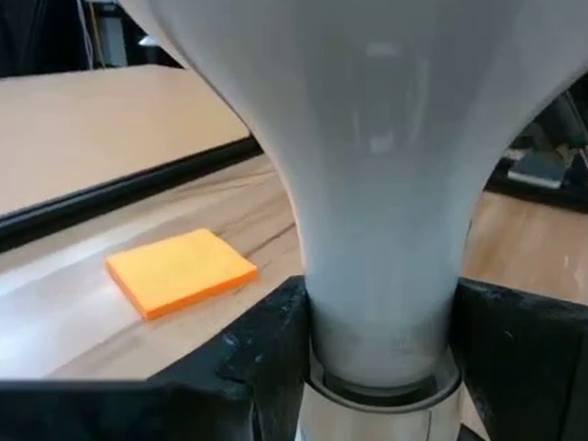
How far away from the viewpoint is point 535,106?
0.062 metres

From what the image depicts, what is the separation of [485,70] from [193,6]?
3.8 cm

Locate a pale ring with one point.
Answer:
[378, 384]

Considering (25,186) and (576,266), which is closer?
(576,266)

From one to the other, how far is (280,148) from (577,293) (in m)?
0.340

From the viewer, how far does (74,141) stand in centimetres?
66.9

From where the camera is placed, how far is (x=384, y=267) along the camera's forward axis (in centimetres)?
7.9

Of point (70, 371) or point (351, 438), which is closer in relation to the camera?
point (351, 438)

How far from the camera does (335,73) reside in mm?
57

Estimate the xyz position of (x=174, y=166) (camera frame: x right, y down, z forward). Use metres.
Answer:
(-0.142, -0.065, 0.546)

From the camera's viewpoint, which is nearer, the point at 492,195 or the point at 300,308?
the point at 300,308

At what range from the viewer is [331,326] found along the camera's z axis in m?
0.091

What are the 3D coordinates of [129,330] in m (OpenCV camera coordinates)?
(-0.102, 0.069, 0.284)

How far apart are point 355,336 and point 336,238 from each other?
0.074 ft

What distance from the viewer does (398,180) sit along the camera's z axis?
2.68 inches

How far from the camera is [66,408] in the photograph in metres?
0.036

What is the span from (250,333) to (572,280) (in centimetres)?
35.2

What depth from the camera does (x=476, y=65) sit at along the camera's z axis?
0.054 metres
